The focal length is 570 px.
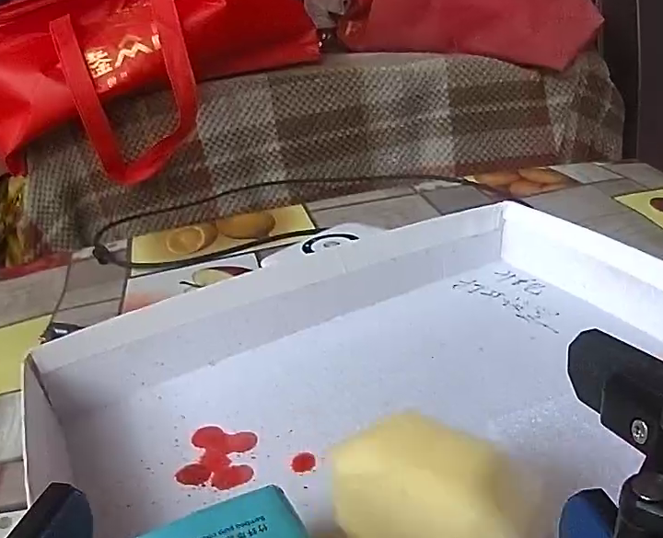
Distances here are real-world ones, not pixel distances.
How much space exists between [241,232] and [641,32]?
1.905 feet

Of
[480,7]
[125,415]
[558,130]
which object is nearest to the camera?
[125,415]

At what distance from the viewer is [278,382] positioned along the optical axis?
26.4 centimetres

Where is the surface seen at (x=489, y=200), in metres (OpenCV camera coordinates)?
(0.140, -0.063, 0.492)

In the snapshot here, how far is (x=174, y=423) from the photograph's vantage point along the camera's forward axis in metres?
0.242

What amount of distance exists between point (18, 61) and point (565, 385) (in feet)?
1.907

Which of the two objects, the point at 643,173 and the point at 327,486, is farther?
the point at 643,173

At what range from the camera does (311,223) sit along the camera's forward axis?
47.5 cm

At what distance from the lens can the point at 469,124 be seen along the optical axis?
62.4 centimetres

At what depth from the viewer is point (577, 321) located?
293mm

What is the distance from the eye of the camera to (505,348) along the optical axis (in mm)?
275

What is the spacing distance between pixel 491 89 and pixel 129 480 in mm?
560

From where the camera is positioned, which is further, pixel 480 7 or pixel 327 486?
pixel 480 7

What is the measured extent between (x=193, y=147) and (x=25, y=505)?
0.452m

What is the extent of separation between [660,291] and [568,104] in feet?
1.366

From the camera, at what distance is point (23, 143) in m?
0.531

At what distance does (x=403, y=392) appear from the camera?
25.1cm

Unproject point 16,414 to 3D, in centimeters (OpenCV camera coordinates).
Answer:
(-17.3, 7.5, 26.9)

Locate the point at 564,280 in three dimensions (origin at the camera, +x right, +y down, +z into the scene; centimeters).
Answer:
(14.2, 0.4, 32.7)

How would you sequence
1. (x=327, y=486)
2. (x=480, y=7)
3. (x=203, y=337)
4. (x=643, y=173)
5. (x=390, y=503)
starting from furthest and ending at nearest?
(x=480, y=7)
(x=643, y=173)
(x=203, y=337)
(x=327, y=486)
(x=390, y=503)

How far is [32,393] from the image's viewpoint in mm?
219

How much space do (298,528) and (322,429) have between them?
0.264 ft

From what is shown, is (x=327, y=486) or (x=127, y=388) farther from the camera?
(x=127, y=388)
